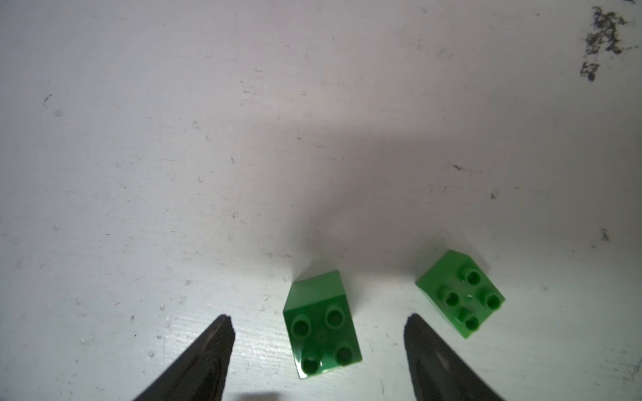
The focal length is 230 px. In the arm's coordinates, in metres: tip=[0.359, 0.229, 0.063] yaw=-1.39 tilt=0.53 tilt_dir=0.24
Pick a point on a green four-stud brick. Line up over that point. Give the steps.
Green four-stud brick: pixel (323, 333)
Spot straight below the gripper: (321, 311)
Error right in the image ≈ 0.001 m
Error up in the image ≈ -0.009 m
Image right, in the arm's axes = (cos(yaw), sin(yaw)) = (cos(-1.39), sin(-1.39)) = (0.180, -0.984)
Image up, in the arm's axes = (-sin(yaw), cos(yaw)) = (0.984, 0.180)
Move = error right × image right + error up × image up = 0.001 × (0.180, -0.984) + (-0.009) × (0.984, 0.180) = (-0.009, -0.003) m
Target = tip + move = (0.359, 0.229) + (-0.009, -0.003) = (0.350, 0.226) m
Length of the move = √((-0.009)² + (-0.003)²) = 0.009 m
Already lined up (within 0.02 m)? 0.009 < 0.02, so yes
